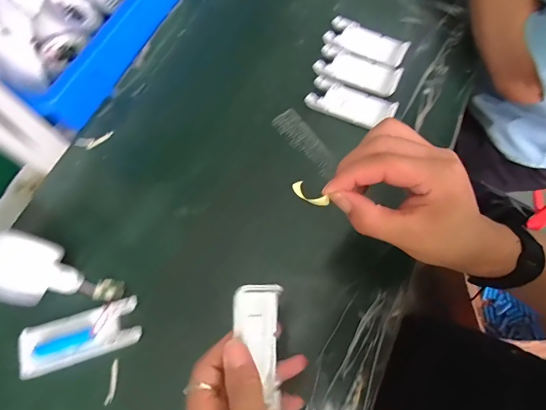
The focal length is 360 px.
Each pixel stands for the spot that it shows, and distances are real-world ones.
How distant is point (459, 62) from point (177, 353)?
1.583ft

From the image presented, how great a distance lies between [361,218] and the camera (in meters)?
0.25

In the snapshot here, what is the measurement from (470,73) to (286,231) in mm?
317

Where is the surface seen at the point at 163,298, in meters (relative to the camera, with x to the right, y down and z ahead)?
(-0.108, 0.095, 0.382)

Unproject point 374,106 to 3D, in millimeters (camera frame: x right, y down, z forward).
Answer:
(126, -121, 436)

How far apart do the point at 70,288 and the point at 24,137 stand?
15.3cm

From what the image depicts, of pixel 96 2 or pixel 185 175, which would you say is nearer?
pixel 185 175

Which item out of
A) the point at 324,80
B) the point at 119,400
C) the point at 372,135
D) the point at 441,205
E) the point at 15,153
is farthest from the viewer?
the point at 324,80

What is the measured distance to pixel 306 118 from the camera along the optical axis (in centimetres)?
44.2

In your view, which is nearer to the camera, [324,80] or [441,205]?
[441,205]

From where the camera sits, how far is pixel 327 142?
42.5 cm

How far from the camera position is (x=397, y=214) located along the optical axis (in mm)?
250

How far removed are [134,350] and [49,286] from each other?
9.8 cm

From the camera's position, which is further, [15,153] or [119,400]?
[15,153]

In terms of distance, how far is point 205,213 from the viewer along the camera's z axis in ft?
1.40

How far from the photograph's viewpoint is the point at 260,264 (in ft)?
1.38

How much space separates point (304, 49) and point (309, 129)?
0.13 metres

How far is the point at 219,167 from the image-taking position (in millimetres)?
436

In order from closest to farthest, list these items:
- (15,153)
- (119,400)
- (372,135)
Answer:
(372,135)
(119,400)
(15,153)

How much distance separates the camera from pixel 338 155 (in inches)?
16.39

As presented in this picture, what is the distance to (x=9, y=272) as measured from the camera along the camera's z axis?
0.35 meters

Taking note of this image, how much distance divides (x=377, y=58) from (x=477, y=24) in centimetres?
12.4

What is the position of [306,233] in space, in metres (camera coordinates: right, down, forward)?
(0.040, 0.033, 0.426)
